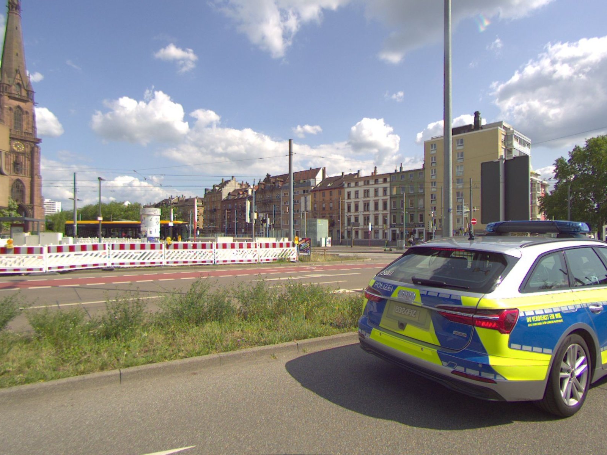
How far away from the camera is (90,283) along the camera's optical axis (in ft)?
34.1

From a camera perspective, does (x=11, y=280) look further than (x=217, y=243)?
No

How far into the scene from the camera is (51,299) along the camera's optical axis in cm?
818

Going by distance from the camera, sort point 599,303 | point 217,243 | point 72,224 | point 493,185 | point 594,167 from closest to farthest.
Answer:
point 599,303 < point 493,185 < point 217,243 < point 72,224 < point 594,167

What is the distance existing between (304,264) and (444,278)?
44.7 ft

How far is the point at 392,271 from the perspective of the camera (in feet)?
12.3

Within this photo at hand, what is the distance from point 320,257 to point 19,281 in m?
13.5

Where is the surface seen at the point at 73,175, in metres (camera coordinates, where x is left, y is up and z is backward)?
(21.65, 4.68, -34.70)

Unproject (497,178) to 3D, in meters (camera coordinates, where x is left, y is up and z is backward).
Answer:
(-4.87, 1.19, -9.52)

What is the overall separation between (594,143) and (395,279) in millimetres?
86800

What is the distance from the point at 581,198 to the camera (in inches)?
3093

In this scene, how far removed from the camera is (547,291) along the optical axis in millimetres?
3115

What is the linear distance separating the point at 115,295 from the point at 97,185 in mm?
16109

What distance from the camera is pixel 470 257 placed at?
347 cm

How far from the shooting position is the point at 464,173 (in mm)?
79279

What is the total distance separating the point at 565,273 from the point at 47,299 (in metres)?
9.50

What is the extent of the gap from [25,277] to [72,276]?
127 centimetres

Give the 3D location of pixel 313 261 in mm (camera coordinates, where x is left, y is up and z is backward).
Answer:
(-484, -1626, -18611)

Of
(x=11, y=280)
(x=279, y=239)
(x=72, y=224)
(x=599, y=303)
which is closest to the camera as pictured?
(x=599, y=303)

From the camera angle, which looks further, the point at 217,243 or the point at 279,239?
the point at 279,239

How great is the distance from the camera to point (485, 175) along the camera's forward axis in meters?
9.93

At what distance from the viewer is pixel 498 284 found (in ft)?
9.79

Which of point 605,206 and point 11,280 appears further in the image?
point 605,206
